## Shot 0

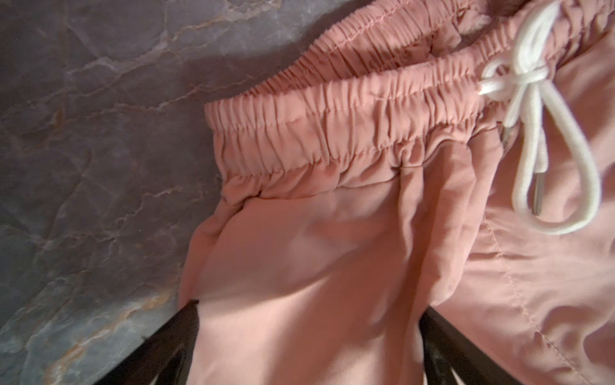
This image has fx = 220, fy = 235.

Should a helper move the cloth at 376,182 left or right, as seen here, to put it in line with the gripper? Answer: Left.
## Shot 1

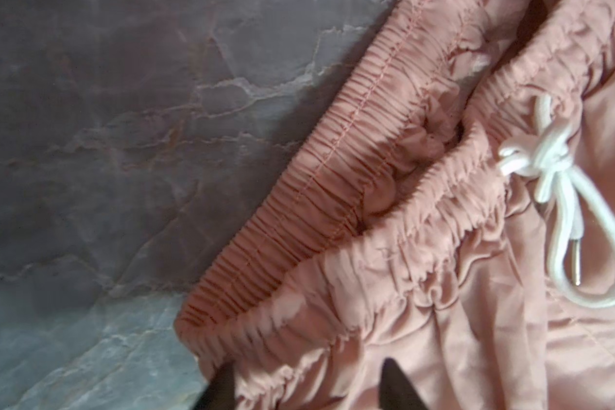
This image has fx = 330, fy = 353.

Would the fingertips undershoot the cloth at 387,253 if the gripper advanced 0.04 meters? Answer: No.
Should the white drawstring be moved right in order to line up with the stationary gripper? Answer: No.
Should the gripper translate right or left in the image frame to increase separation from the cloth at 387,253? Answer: Left.
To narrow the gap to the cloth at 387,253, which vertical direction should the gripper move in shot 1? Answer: Up.
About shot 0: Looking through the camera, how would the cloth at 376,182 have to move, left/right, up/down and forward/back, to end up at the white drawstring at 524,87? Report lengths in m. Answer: Right by 0.058 meters / up by 0.036 meters / back by 0.009 meters.
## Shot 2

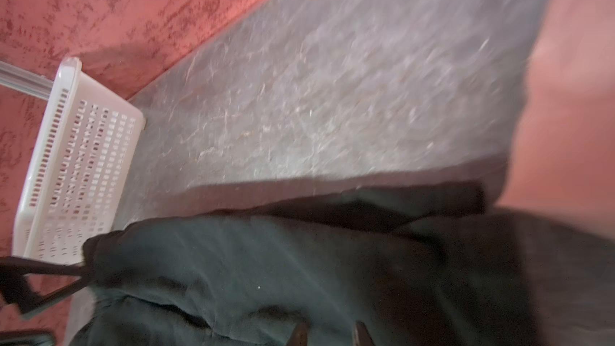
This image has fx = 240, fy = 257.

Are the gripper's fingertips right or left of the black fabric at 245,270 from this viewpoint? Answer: Right.
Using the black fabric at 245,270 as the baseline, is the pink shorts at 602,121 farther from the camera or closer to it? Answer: Closer.
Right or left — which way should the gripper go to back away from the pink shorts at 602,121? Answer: Left.
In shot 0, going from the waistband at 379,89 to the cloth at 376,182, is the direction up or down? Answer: Down.
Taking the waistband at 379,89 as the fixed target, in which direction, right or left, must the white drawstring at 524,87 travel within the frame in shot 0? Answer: Left.
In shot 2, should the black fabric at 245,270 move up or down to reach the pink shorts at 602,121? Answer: Up.
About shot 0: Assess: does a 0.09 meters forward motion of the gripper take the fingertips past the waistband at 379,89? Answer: Yes.
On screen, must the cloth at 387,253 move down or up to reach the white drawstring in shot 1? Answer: Up.
